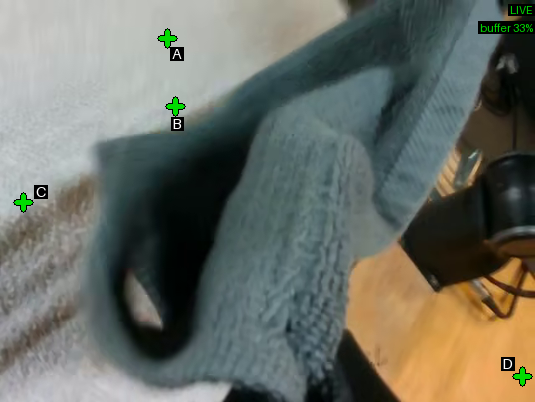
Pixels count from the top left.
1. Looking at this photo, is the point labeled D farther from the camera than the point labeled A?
yes
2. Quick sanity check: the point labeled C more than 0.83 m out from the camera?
no
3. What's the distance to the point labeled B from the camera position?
0.437 m
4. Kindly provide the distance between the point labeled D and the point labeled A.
0.531 m
